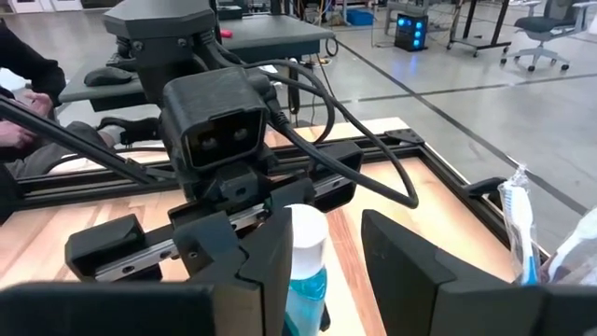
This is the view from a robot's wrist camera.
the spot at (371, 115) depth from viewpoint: 275 cm
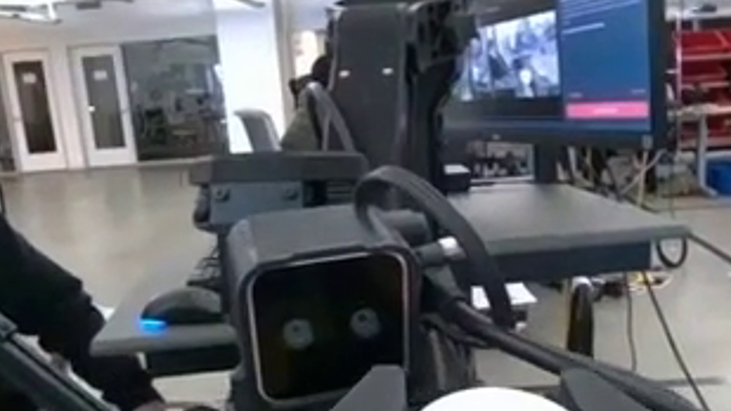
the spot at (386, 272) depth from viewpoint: 21 cm
